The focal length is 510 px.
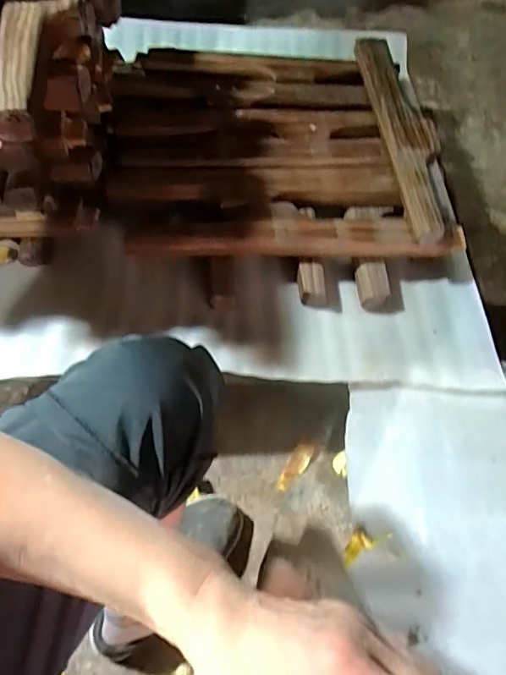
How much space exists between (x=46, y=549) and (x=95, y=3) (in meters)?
0.777

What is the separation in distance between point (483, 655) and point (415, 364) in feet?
1.235

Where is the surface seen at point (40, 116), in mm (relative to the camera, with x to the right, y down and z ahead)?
(-265, -275, 638)

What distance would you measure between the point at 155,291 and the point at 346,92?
592 mm

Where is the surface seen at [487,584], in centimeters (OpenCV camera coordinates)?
(29.3, 30.8, 64.0)

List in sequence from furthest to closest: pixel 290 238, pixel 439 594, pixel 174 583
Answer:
pixel 290 238 > pixel 439 594 > pixel 174 583

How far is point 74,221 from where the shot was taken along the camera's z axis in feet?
2.605

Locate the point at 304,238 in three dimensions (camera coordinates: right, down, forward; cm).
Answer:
(8.2, -15.8, 82.3)

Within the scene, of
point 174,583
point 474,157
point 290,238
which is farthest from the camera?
point 474,157

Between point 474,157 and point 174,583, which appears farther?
point 474,157

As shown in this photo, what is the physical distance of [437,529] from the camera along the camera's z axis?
674 mm

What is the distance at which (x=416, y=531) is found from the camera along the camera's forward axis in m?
0.669

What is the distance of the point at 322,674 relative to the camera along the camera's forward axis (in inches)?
9.26

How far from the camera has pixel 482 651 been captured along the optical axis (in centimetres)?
59.7

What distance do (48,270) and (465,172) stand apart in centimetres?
104.8

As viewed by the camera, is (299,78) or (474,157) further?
(474,157)

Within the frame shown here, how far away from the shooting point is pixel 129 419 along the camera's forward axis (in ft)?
1.258

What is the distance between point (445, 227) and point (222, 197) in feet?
1.216

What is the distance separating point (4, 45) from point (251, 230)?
0.394 meters

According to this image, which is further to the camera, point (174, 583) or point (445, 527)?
point (445, 527)

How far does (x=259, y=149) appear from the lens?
90.4cm

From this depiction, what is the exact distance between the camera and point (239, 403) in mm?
894

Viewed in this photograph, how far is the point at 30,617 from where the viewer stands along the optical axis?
0.370 m
